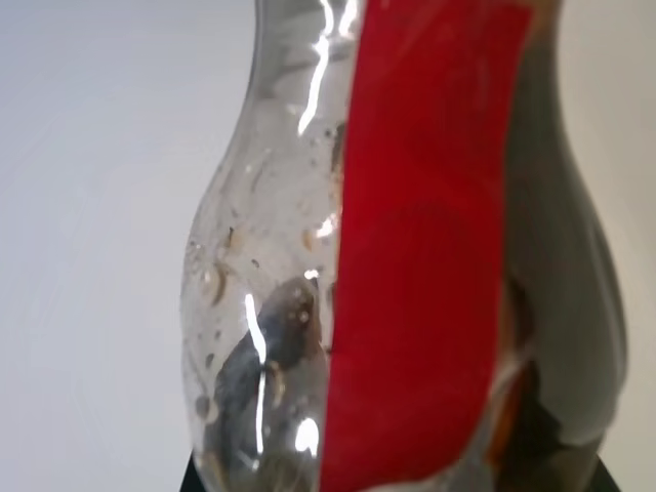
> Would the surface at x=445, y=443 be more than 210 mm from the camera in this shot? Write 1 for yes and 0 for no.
0
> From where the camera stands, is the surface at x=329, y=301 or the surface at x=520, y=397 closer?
surface at x=520, y=397
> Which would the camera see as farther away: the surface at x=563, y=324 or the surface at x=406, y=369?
surface at x=563, y=324
